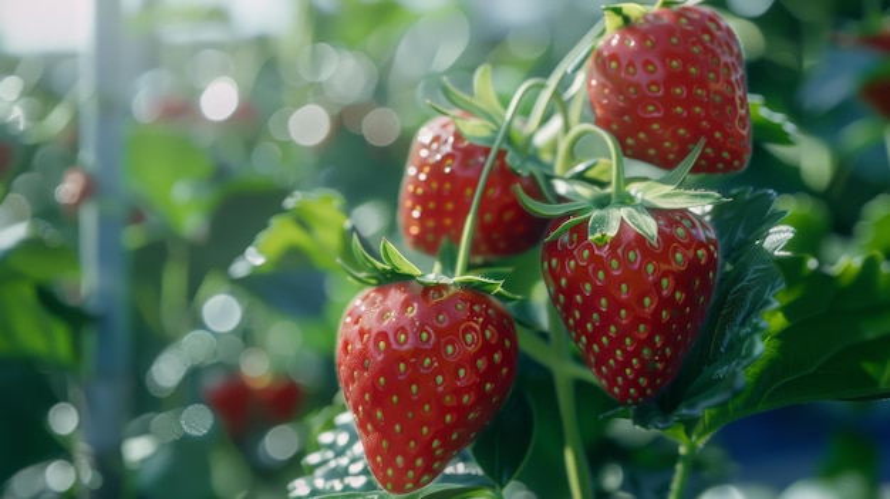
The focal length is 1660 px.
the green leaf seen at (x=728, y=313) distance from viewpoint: 31 centimetres
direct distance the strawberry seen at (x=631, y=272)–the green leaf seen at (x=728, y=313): 2 centimetres
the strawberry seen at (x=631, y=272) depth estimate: 30 centimetres
